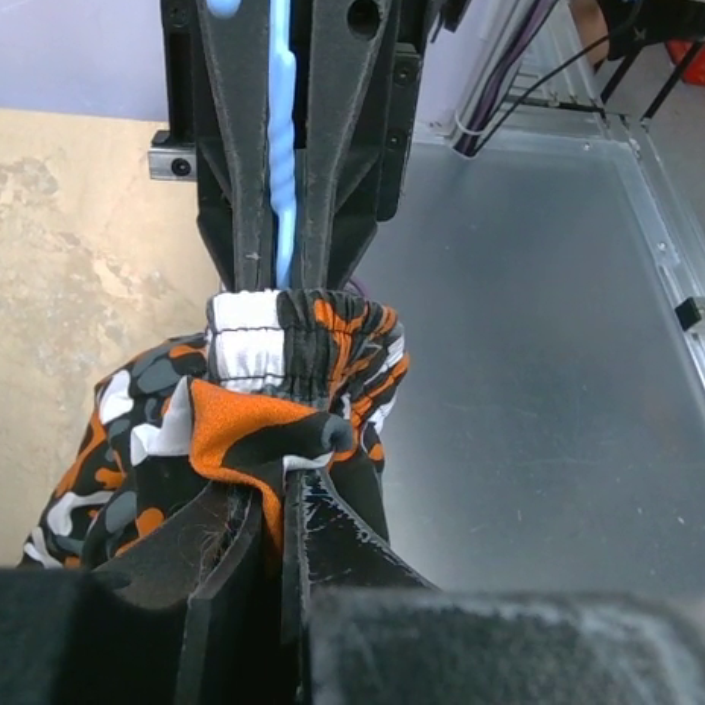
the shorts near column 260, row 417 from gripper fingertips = 2.9 centimeters
